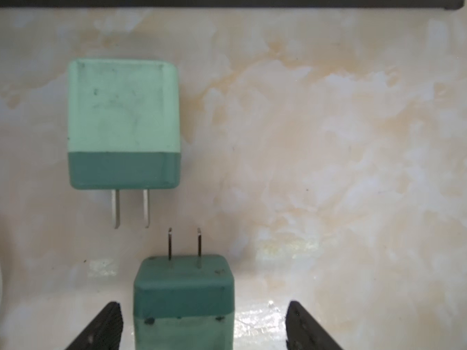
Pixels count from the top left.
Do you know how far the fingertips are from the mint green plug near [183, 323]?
9 mm
